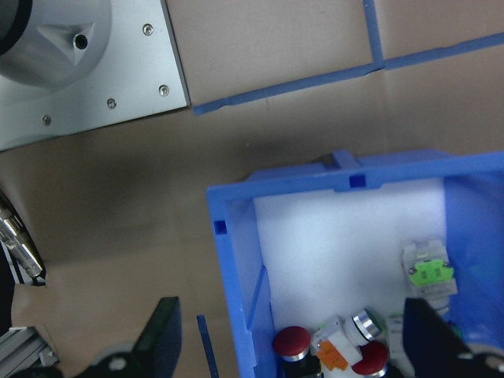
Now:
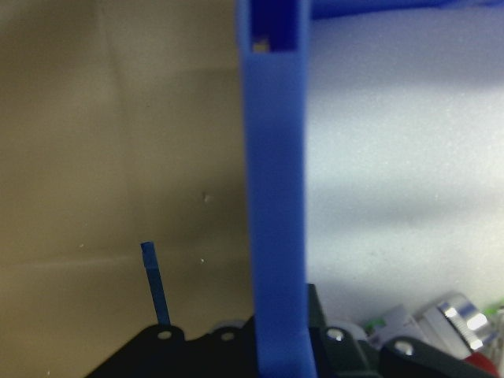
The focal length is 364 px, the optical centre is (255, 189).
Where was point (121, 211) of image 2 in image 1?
[182, 296]
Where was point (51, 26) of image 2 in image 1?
[142, 195]
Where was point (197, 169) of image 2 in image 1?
hidden
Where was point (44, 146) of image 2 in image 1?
[138, 259]
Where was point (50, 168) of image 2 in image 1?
[141, 271]
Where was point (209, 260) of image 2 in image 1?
hidden
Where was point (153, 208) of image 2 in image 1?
[201, 294]
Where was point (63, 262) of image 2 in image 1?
hidden
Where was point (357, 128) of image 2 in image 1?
[316, 250]
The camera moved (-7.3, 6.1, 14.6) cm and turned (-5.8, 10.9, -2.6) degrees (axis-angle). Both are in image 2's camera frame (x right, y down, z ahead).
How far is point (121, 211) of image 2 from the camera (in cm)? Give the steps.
Match in image 1: (182, 296)
Lens distortion: small
With the camera's turn undone = (182, 296) rotated by (5.8, -10.9, 2.6) degrees = (105, 257)
Shift in y = 257 - 211 = 46 px
Pixels from centre = 257 - 189 = 68 px
Depth = (focal length * move down - pixels from centre * move ahead) / shift = (364 * 6.1 - 68 * 14.6) / 46 = (2220.4 - 992.8) / 46 = 1227.6 / 46 = 26.7 cm
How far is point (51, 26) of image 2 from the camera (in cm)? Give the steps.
Match in image 1: (142, 195)
Lens distortion: small
With the camera's turn undone = (142, 195) rotated by (5.8, -10.9, 2.6) degrees = (60, 150)
Shift in y = 150 - 26 = 124 px
Pixels from centre = 150 - 189 = -39 px
Depth = (focal length * move down - pixels from centre * move ahead) / shift = (364 * 6.1 - (-39) * 14.6) / 124 = (2220.4 - (-569.4)) / 124 = 2789.8 / 124 = 22.5 cm
